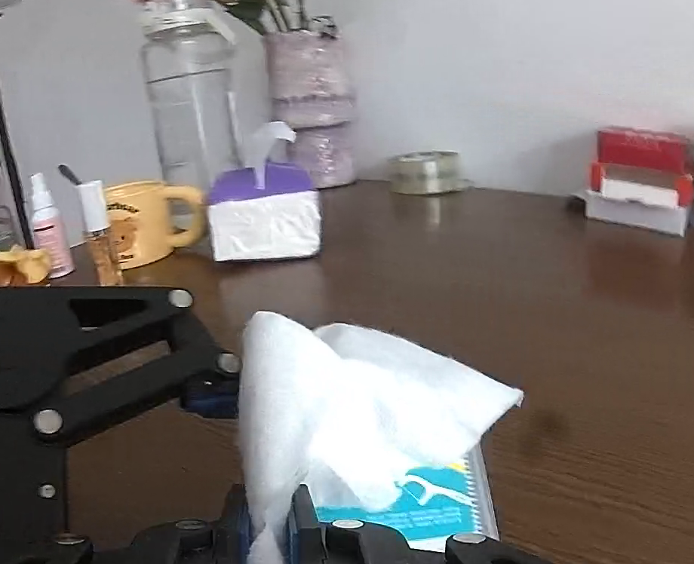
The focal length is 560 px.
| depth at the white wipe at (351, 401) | 143 millimeters |
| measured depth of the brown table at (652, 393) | 275 millimeters |
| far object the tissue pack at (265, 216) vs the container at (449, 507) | the tissue pack |
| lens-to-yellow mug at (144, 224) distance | 545 millimeters |
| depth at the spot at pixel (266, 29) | 781 millimeters |
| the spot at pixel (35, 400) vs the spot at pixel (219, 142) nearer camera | the spot at pixel (35, 400) |
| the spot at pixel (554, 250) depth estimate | 506 millimeters |
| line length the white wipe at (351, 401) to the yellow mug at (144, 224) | 460 millimeters |
